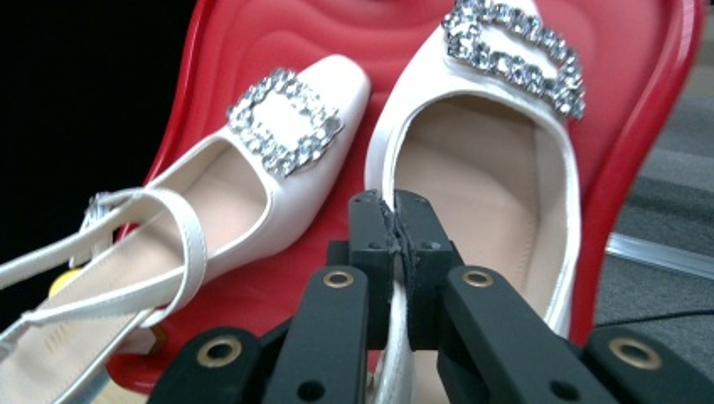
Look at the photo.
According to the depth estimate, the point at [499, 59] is 13.3 centimetres from the camera.
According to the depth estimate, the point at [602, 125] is 15.5 centimetres from the camera.
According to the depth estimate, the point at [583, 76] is 16.3 centimetres from the camera.
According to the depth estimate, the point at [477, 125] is 16.8 centimetres from the camera.
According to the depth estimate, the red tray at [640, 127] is 14.4 centimetres from the camera.
